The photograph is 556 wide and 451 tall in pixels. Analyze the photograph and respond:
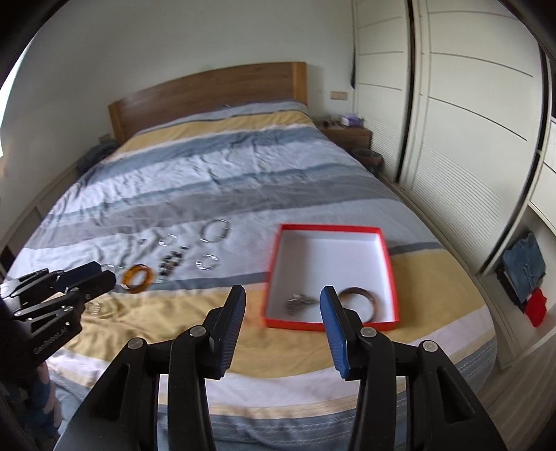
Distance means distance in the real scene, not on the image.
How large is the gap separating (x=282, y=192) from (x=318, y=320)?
1.250 ft

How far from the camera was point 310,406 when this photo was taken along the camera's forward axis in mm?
207

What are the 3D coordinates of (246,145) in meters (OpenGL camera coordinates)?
(-0.181, 0.442, -0.973)

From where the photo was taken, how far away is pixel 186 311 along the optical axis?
328mm

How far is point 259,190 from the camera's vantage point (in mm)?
610

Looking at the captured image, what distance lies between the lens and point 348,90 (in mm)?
1624

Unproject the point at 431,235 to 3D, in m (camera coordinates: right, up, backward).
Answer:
(0.376, 0.003, -0.449)

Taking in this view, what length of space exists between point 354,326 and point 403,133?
1.544 m

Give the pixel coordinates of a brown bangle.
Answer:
[370,298]

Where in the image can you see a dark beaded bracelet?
[171,266]

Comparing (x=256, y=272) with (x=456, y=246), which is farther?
(x=456, y=246)

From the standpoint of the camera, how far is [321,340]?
28.6cm

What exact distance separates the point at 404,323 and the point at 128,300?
515mm

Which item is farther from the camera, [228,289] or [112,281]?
[228,289]

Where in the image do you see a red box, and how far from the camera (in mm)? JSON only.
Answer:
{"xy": [273, 273], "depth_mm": 366}

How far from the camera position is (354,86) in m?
1.589

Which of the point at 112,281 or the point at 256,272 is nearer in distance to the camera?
the point at 112,281

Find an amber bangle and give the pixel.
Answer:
(139, 278)

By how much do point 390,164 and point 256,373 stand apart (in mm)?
1624

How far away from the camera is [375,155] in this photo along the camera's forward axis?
5.022ft

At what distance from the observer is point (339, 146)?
1.599m
